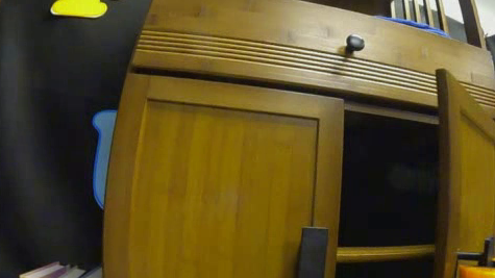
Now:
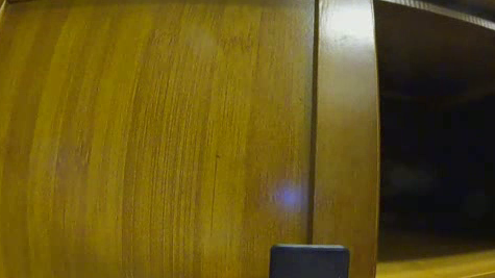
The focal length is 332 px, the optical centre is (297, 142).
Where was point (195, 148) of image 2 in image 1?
[268, 185]
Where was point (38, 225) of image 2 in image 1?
[187, 220]
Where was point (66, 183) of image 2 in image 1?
[206, 200]
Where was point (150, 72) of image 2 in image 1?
[246, 151]
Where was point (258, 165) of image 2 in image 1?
[293, 192]
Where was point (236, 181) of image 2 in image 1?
[284, 199]
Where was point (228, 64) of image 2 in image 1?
[281, 149]
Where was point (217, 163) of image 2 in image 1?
[277, 192]
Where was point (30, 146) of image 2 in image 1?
[184, 183]
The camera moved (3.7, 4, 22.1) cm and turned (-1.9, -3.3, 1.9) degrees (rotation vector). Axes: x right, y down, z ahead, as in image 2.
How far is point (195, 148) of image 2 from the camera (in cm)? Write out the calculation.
In image 1: (268, 185)
Lens distortion: too large to triangulate
Depth ≈ 14.8 cm
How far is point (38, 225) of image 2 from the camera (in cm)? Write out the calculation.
In image 1: (187, 220)
Lens distortion: too large to triangulate
Depth ≈ 12.8 cm
